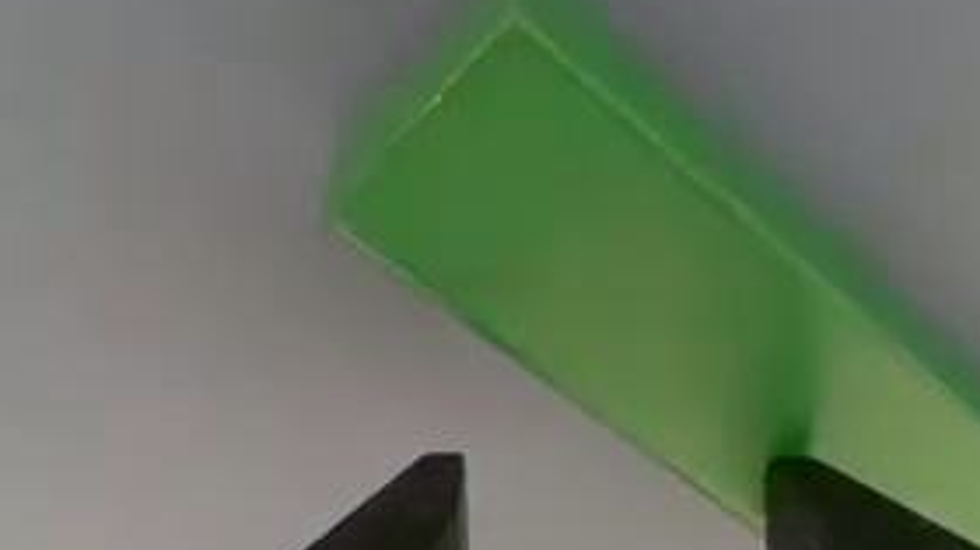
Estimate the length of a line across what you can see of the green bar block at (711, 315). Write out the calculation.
True size ≈ 2.6 cm
Opposite edges: (610, 422), (806, 217)
Apparent size = sqrt((806 - 610)^2 + (422 - 217)^2) = 284 px
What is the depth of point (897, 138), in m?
0.109
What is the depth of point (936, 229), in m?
0.114
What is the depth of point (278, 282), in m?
0.117
